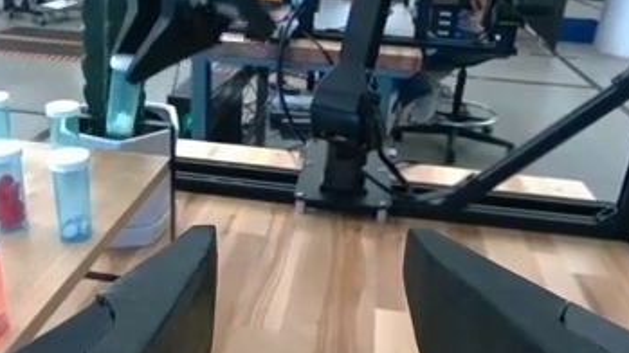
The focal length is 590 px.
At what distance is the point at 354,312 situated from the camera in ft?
1.913

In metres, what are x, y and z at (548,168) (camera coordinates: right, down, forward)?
(1.188, -0.044, 3.074)

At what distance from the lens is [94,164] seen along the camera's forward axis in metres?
0.499

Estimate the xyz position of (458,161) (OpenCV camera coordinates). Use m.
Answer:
(0.714, -0.079, 2.985)

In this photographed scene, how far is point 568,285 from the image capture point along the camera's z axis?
2.164ft

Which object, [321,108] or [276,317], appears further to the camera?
[321,108]

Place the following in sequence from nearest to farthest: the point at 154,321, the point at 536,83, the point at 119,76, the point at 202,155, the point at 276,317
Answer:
the point at 154,321, the point at 119,76, the point at 276,317, the point at 202,155, the point at 536,83

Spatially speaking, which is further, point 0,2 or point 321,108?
point 0,2

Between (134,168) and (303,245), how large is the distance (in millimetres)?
251

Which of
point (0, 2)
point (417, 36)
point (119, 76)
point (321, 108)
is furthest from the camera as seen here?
point (0, 2)

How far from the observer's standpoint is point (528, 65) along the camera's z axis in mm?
4920

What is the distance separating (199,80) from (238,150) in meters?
0.982

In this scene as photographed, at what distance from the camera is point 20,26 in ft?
16.638

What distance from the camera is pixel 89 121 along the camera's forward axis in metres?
0.593

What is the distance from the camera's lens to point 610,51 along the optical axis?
519.9 cm

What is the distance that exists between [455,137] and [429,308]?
311.3cm

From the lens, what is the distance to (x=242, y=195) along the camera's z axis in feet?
2.579

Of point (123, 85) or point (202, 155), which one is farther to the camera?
point (202, 155)

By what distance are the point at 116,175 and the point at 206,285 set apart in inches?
16.72

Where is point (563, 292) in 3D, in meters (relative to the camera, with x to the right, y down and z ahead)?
(0.262, 0.123, 0.644)

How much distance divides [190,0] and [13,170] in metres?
0.187

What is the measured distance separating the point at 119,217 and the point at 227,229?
0.285 m

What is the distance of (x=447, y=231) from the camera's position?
0.747m
